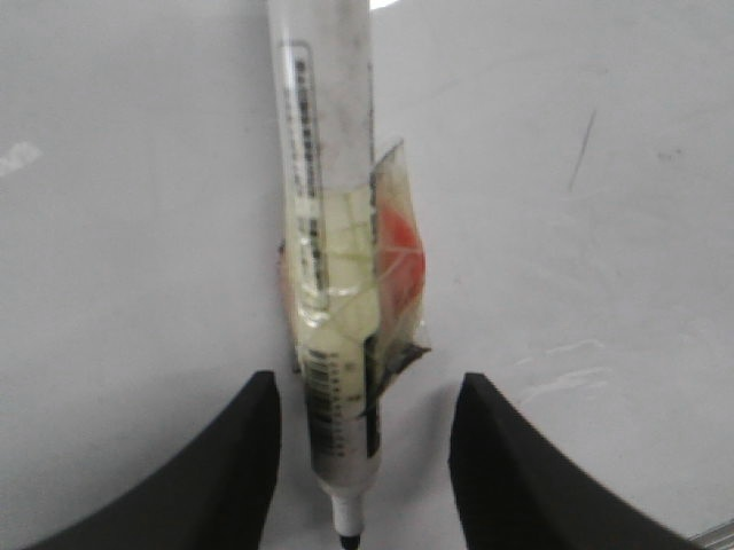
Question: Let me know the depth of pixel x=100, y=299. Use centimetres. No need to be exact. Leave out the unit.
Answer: 12

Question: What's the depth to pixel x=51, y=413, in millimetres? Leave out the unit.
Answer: 122

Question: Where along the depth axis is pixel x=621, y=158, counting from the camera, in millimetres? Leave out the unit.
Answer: 122

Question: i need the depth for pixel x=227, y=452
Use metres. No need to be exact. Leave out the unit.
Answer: 0.08

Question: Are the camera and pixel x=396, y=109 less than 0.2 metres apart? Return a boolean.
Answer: True

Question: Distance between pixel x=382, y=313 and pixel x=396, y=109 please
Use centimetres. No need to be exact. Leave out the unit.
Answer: 4

